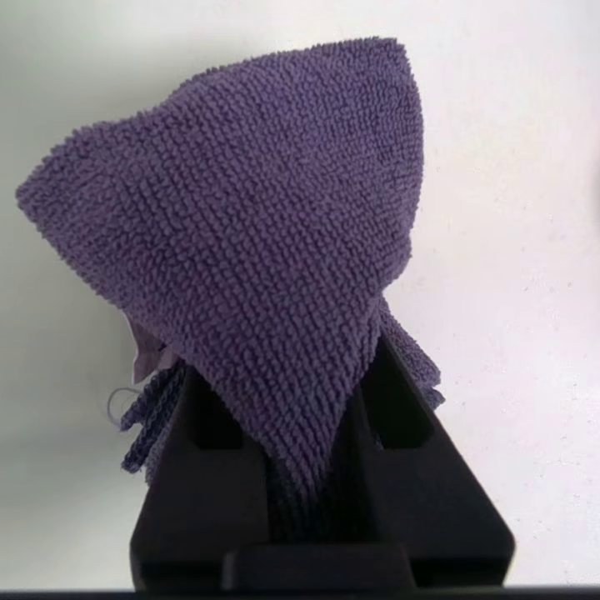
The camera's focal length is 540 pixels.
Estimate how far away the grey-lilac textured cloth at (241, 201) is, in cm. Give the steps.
Actual span: about 6.3 cm
Opposite edges: (191, 78), (336, 430)
Apparent span = sqrt((336 - 191)^2 + (430 - 78)^2) = 381 px
Depth = focal length * actual span / apparent span = 540 * 6.3 / 381 = 8.9 cm
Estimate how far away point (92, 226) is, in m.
0.086
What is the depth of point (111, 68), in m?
0.166
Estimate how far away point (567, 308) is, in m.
0.173
